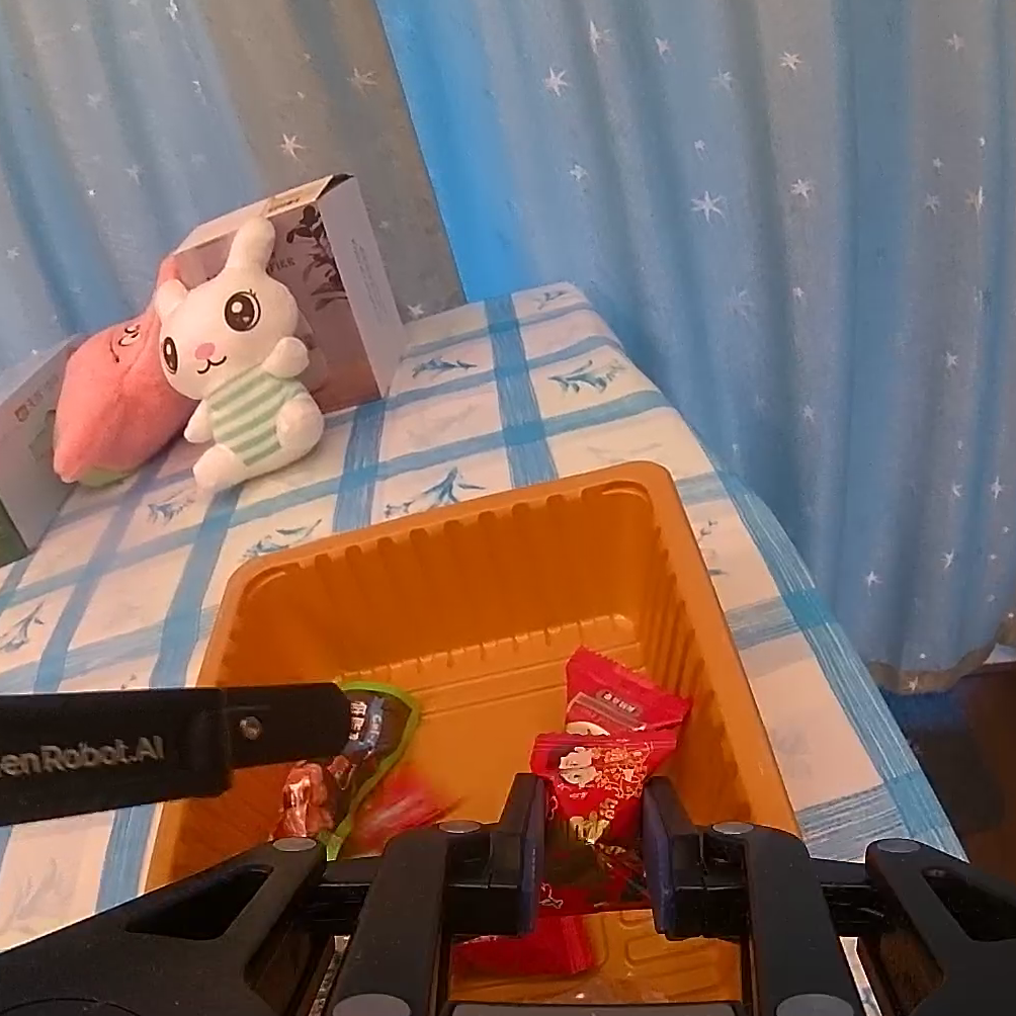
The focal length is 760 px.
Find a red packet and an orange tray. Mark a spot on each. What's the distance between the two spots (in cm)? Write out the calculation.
Red packet: pixel (607, 697), depth ≈ 27.5 cm
Orange tray: pixel (468, 605), depth ≈ 36.3 cm
Difference in the image plane ≈ 7.4 cm
Depth difference = 36.3 - 27.5 = 8.8 cm
Straight-line distance = √(difference in the image plane² + depth difference²) = √(7.4² + 8.8²) = 11.5 cm
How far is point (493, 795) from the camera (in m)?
0.308
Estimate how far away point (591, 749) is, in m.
0.150
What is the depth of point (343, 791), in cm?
29.0
